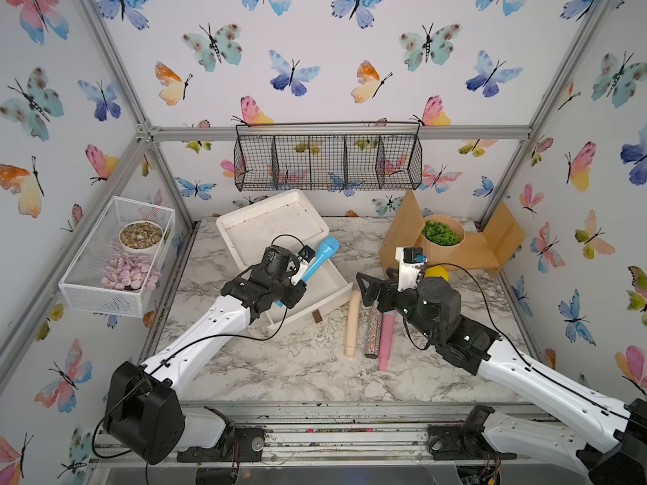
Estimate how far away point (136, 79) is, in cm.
85.0
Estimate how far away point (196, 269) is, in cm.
109.5
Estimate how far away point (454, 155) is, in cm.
104.4
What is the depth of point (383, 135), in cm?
93.9
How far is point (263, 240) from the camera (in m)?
0.857
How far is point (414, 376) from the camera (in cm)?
86.3
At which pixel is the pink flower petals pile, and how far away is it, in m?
(125, 271), 0.637 m
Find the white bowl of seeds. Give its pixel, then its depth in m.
(137, 236), 0.735 m
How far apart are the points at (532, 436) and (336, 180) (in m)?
0.893
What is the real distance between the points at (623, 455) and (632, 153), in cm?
61.2
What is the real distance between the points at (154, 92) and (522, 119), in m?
1.090
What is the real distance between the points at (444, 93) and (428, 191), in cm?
35.7
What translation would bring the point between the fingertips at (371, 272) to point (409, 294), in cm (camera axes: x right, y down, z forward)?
6.0, 3.8, -9.9
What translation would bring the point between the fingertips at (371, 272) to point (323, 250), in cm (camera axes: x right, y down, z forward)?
-11.2, -5.5, 9.7
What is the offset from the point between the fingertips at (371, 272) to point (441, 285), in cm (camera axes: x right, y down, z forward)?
9.4, 1.1, -18.4
